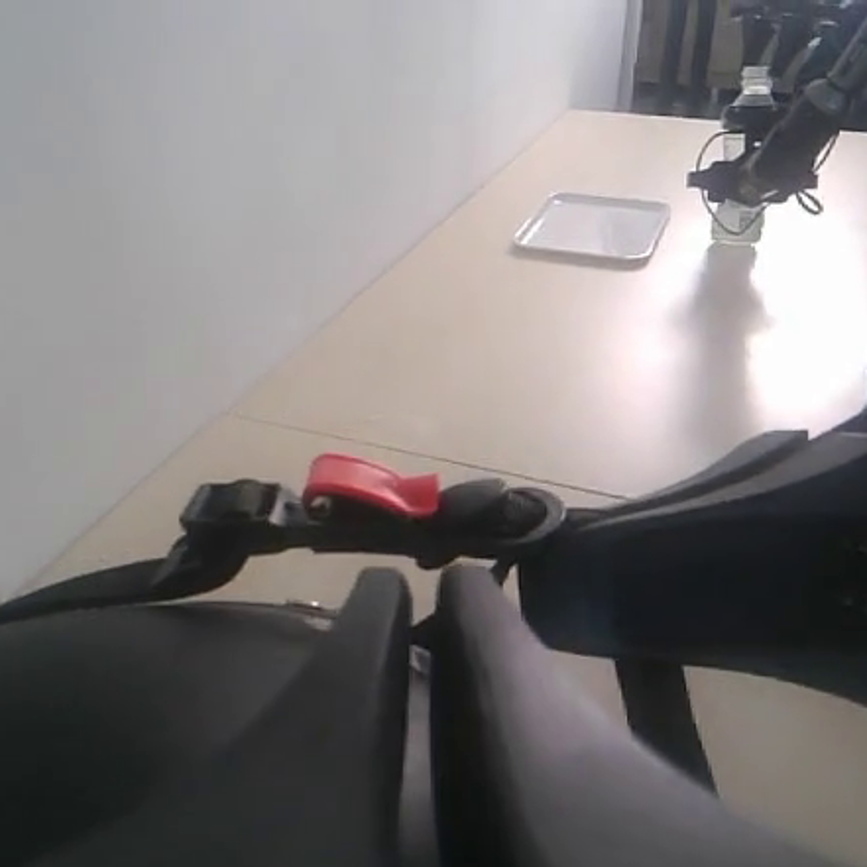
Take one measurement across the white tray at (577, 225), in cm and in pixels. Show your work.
Actual size ≈ 13.5 cm
Edges: (530, 220), (658, 234)
Size in the image = √((658 - 530)² + (234 - 220)²) = 129 px
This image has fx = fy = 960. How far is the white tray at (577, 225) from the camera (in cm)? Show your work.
Distance = focal length × actual size / size in the image = 960 × 13.5 / 129 = 100.5 cm
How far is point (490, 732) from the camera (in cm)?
7.9
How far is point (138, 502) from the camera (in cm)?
63.5
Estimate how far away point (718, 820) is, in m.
0.065
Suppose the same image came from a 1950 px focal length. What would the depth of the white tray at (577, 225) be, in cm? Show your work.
Distance = focal length × actual size / size in the image = 1950 × 13.5 / 129 = 204.1 cm
